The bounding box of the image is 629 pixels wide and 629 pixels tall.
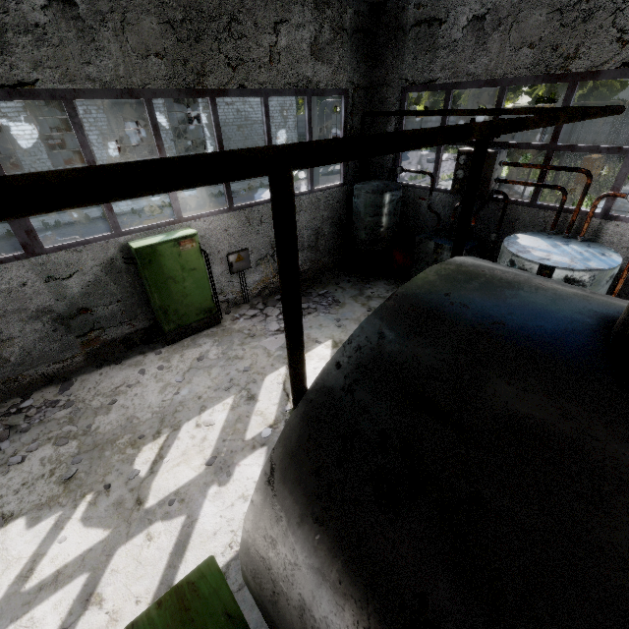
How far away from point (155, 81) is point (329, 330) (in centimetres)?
616

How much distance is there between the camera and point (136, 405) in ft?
20.0

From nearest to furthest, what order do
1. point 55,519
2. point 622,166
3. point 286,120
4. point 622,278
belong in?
1. point 55,519
2. point 622,166
3. point 622,278
4. point 286,120

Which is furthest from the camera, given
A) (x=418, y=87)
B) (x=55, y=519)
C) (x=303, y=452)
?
(x=418, y=87)

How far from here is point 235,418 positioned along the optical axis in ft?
18.9

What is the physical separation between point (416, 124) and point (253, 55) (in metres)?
42.2

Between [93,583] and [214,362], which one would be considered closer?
[93,583]

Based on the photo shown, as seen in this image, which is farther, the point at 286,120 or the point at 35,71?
the point at 286,120

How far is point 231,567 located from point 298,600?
9.82 feet

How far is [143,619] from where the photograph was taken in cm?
167

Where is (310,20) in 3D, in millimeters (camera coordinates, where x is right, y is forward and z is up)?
(-102, 7219, 6756)

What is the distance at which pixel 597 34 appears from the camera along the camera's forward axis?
557 cm

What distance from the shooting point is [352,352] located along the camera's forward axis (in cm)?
183

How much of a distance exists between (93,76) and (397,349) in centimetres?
691

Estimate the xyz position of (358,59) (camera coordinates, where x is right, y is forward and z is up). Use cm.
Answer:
(117, 845, 685)

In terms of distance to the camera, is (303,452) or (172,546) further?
(172,546)

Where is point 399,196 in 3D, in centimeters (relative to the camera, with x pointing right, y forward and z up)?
(248, 916, 345)

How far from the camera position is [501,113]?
6.51m

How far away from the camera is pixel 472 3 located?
6.71 m

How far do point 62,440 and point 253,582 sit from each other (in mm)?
5355

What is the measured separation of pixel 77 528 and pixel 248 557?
3944 mm

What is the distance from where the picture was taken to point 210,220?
24.9ft

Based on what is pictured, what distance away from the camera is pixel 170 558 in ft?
13.1
